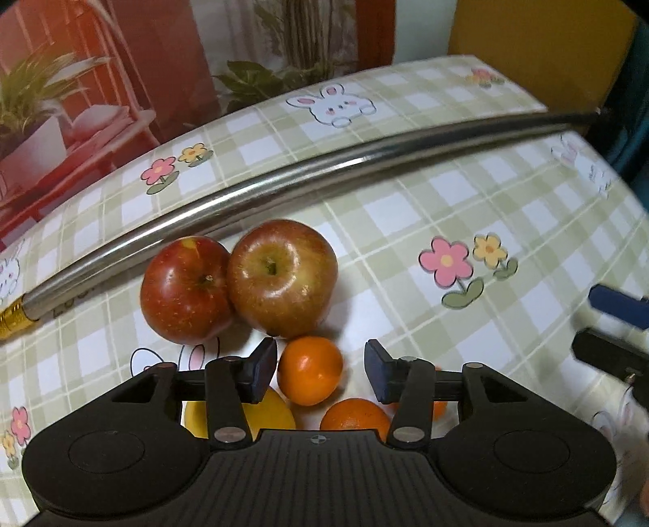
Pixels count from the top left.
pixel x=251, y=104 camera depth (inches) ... 19
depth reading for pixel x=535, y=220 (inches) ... 8
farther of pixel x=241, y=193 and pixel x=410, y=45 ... pixel x=410, y=45
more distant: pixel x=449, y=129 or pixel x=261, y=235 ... pixel x=449, y=129
